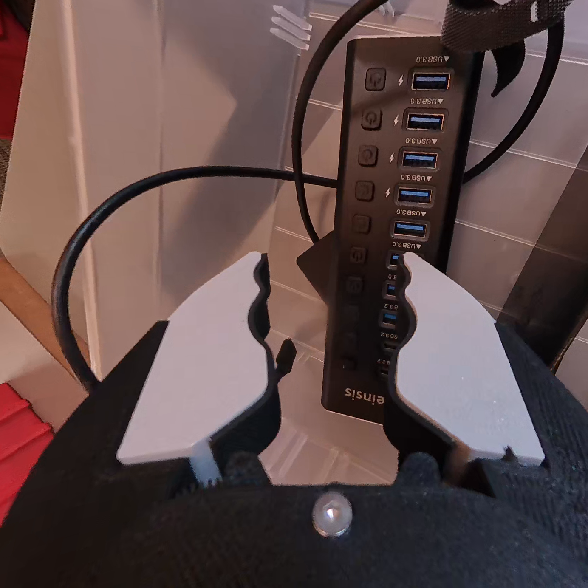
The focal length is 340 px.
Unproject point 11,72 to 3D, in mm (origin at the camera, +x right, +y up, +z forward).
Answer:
(-927, 748, 1235)

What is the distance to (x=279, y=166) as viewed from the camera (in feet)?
0.611

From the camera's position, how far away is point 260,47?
5.51 inches

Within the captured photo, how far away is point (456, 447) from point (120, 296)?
0.127 meters

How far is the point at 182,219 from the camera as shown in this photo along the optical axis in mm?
153

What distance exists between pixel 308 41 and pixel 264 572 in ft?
0.624

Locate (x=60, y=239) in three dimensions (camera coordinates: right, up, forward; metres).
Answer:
(-0.187, 0.047, 0.304)

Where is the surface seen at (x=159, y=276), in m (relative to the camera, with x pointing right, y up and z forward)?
(-0.056, 0.008, 0.154)

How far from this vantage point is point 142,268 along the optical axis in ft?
0.471

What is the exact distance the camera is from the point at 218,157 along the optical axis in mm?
150

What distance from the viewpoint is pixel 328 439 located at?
207 mm

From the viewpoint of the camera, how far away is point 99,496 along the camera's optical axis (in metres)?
0.061

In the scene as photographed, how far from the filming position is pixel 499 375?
73 mm

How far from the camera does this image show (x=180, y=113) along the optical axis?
0.412 feet
